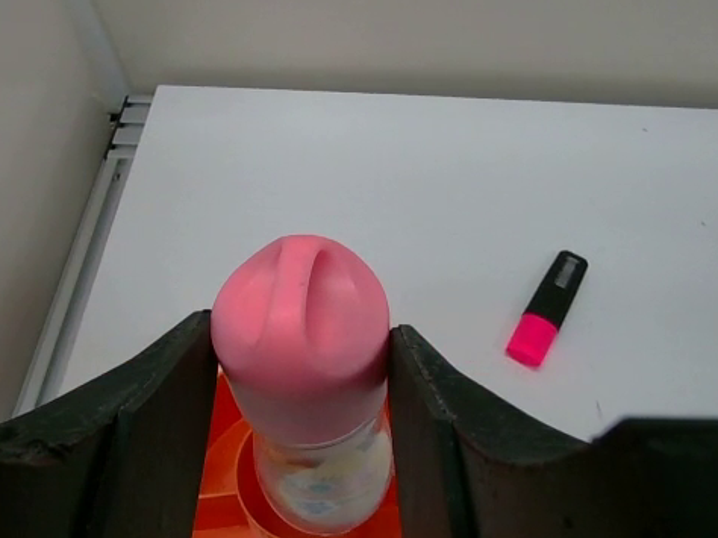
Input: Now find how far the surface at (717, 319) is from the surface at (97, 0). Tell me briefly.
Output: approx 22.8 in
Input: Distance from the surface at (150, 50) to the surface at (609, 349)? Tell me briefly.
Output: Close to 19.0 in.
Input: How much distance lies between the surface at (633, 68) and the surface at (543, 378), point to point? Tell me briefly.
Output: Just about 13.0 in.
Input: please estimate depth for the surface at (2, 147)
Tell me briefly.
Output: I'd say 16.1 in.
